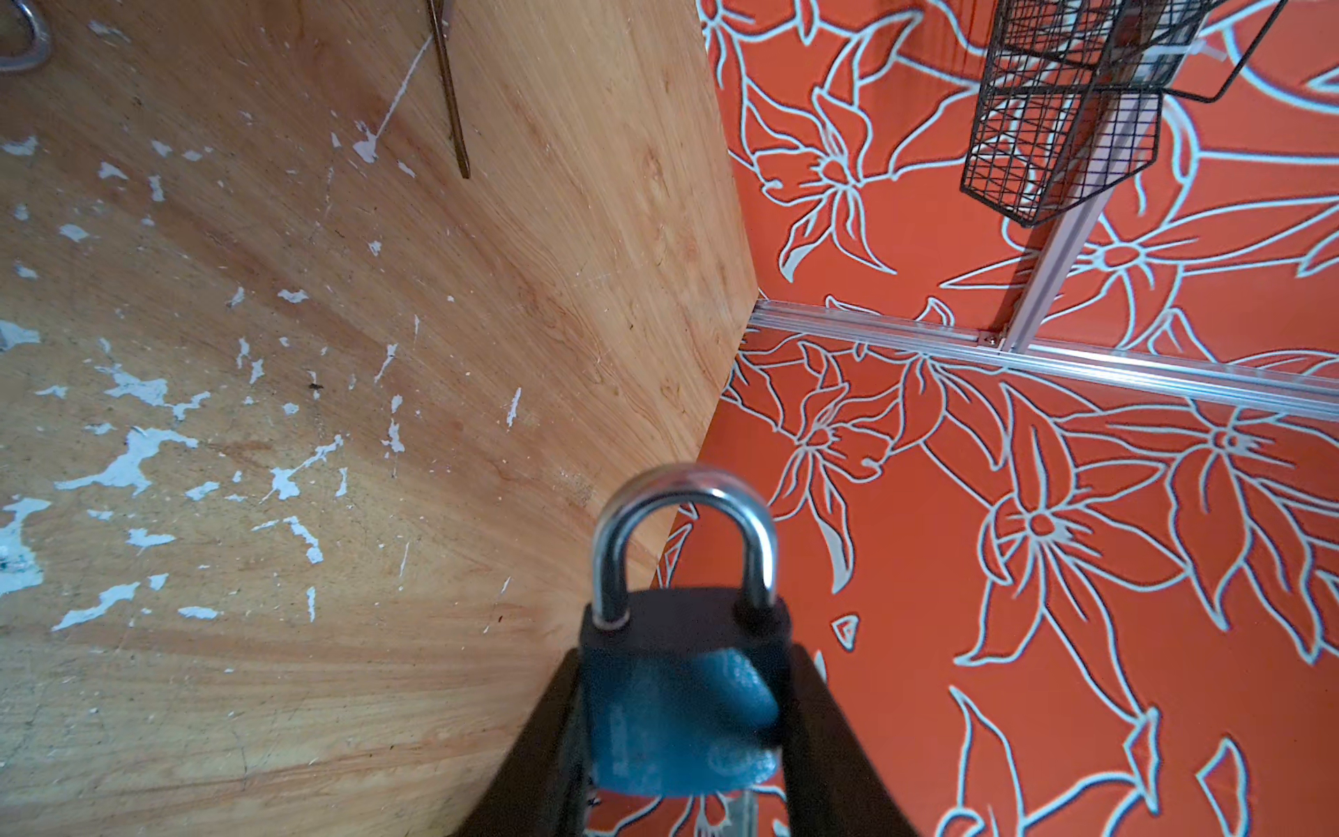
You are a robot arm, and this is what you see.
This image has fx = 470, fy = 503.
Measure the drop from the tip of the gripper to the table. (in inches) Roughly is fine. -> About 9 inches
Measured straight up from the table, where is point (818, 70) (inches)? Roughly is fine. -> About 4 inches
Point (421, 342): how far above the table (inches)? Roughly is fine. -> About 0 inches
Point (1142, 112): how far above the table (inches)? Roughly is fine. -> About 15 inches
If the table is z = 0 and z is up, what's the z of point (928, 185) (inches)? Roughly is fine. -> About 9 inches
